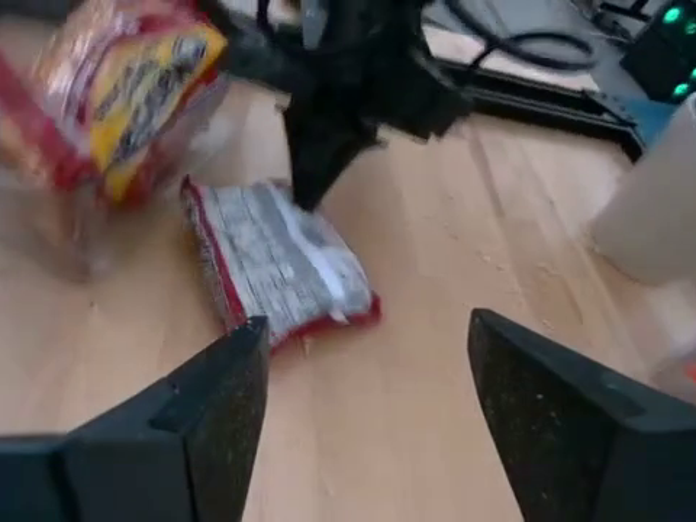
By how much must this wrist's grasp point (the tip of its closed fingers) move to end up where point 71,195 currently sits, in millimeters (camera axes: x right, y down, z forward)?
(-143, -52, 117)

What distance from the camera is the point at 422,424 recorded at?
0.299 m

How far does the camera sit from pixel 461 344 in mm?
348

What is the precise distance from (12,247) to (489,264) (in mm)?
355

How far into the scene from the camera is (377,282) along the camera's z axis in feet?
1.175

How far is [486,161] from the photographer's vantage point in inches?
19.82

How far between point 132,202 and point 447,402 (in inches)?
10.02

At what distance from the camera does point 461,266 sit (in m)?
0.398

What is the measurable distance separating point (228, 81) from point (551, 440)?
294mm

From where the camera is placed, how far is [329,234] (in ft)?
1.097

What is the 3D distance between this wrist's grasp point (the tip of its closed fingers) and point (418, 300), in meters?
0.255

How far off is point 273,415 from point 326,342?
0.203 feet

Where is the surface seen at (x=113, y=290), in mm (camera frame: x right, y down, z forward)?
(-147, 19, 286)

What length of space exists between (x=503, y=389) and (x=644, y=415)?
28 mm

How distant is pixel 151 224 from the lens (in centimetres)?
32.4

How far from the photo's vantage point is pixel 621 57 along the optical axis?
126.52 inches

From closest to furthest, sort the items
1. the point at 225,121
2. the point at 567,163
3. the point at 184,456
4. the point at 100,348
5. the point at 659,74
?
1. the point at 184,456
2. the point at 100,348
3. the point at 225,121
4. the point at 567,163
5. the point at 659,74

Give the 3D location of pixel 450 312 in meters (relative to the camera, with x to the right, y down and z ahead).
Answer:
(0.078, 0.039, 0.363)

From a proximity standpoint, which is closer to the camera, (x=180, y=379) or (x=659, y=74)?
(x=180, y=379)

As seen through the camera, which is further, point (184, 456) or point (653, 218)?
point (653, 218)

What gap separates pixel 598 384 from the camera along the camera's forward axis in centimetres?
7.2

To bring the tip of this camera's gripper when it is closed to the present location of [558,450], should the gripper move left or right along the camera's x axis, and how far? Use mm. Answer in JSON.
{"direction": "right", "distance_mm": 28}

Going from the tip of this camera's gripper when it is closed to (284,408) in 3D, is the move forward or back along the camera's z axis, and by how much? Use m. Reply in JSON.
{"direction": "forward", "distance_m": 0.166}

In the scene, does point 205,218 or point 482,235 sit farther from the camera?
point 482,235

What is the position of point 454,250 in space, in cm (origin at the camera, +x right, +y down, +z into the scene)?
(9.0, -0.9, 40.7)

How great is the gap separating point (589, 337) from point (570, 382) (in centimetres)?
36.5

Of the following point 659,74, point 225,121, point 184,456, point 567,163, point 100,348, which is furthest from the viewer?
point 659,74
